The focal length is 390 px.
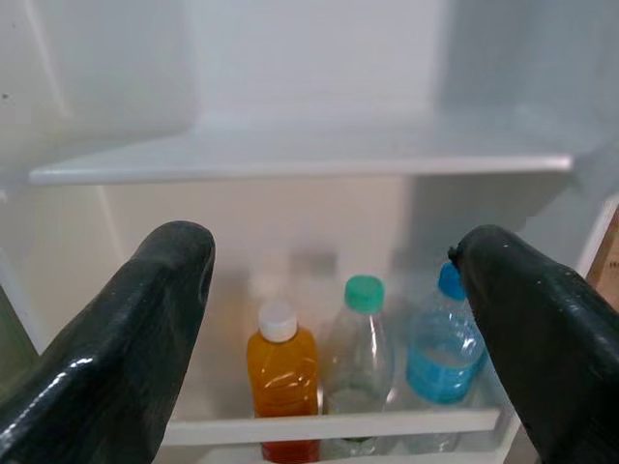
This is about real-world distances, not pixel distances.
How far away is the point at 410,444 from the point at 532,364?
0.317 m

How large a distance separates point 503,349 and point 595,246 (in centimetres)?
16.9

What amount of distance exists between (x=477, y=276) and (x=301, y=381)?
262mm

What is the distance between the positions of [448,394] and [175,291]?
310 millimetres

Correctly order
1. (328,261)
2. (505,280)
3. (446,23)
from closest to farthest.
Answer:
(505,280), (446,23), (328,261)

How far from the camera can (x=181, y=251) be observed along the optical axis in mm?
80

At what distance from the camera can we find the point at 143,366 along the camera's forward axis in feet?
0.209

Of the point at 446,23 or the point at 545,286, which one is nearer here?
the point at 545,286

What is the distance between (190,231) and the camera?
90mm

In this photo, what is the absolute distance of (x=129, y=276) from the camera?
0.227ft

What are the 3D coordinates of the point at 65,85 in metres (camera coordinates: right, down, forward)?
(-0.147, -0.085, 0.236)

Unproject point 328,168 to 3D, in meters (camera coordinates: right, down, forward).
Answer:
(0.010, -0.030, 0.203)

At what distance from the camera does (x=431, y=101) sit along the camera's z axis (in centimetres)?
24.8

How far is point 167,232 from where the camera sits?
0.087 m

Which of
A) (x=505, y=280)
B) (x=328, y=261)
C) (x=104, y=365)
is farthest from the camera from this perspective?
(x=328, y=261)

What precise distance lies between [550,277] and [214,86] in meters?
0.218

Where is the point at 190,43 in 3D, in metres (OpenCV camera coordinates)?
(-0.069, -0.106, 0.227)

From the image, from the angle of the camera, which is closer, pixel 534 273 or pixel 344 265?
pixel 534 273

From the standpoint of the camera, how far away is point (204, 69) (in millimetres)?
235

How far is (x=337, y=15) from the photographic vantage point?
222mm

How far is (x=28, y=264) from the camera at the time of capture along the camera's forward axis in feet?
0.786

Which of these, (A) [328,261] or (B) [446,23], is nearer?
(B) [446,23]
